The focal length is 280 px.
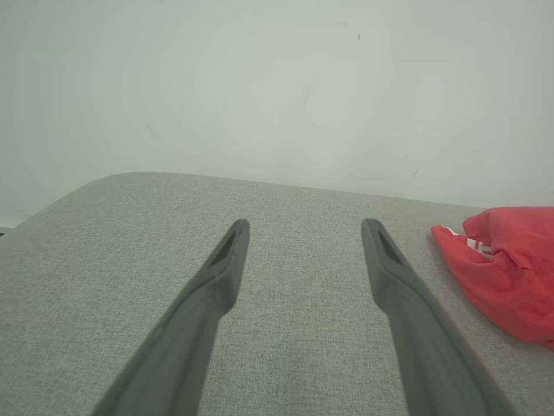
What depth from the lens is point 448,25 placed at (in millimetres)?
464

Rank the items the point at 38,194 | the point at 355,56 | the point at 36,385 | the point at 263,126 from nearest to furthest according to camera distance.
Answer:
the point at 36,385, the point at 355,56, the point at 263,126, the point at 38,194

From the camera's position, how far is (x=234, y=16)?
492mm

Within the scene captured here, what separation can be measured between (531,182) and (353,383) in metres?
0.68

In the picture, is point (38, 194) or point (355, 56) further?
point (38, 194)

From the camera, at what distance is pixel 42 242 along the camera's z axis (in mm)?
302

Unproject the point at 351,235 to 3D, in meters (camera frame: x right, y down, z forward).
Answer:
(0.087, 0.032, 0.322)

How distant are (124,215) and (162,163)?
31.0 centimetres

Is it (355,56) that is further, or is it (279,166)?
(279,166)

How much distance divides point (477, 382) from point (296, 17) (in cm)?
57.3

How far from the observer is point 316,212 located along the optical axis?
368 millimetres

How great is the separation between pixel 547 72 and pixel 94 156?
0.95 metres

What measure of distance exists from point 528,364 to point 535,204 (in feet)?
1.96

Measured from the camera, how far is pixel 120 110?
0.58 meters

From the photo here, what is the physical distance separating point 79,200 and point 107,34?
0.34 metres

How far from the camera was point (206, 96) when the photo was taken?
0.56 meters

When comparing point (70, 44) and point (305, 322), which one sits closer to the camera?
point (305, 322)

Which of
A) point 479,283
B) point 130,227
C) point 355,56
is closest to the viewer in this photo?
point 479,283

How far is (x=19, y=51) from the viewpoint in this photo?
546mm

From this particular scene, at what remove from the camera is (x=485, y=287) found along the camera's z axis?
8.75 inches

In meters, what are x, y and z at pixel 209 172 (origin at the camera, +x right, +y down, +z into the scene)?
(-0.149, -0.078, 0.627)

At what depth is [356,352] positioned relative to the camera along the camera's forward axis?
201 millimetres

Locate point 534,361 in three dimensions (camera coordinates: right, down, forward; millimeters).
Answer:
(202, 121, 198)
